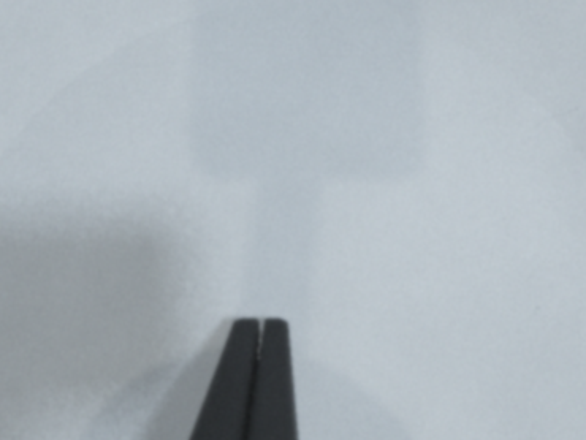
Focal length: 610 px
**Depth of the spot at pixel column 512, row 10 from the viewer?**
13.8 centimeters.

**Report the point-to-point distance between the plate seen at column 360, row 166 and the spot at pixel column 410, row 75.**
2.5 centimeters.

**Calculate the distance from the spot at pixel column 347, row 67 to the spot at pixel column 420, row 19.**
2.1 centimeters.

**need distance the spot at pixel column 34, row 152 to the spot at pixel column 417, row 303**
9.5 centimeters.

**How far is it from the spot at pixel column 30, row 29 over to the spot at pixel column 512, row 10?**
11.2 centimeters.

**does the spot at pixel column 410, row 75 exceed 8 centimeters in distance from the camera**
Yes.

**Estimate the camera's range to the plate seen at column 360, row 166.**
13.7 centimeters.

